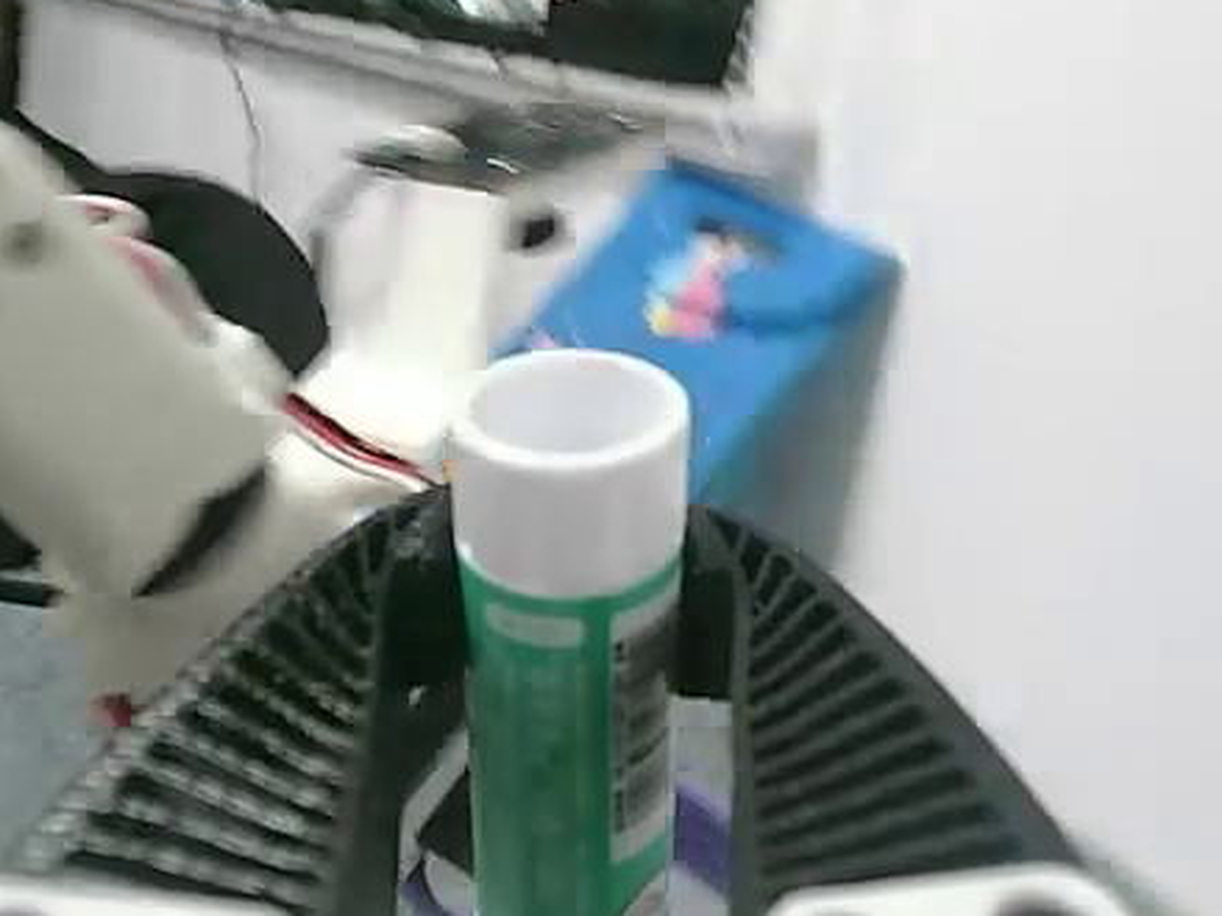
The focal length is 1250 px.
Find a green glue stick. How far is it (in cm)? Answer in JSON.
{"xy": [563, 703], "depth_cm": 11.5}
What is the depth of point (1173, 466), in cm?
53.0
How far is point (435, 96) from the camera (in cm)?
123.6
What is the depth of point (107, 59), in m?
2.13
